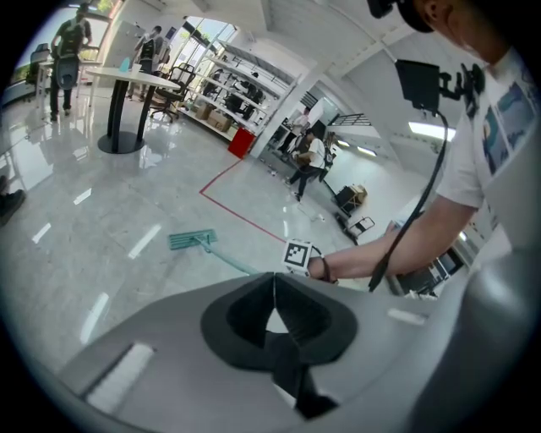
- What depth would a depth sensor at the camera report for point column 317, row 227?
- Approx. 225 cm
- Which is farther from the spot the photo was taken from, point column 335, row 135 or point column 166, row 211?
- Point column 335, row 135
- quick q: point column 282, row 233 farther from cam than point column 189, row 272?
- Yes
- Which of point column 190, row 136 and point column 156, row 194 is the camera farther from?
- Point column 190, row 136
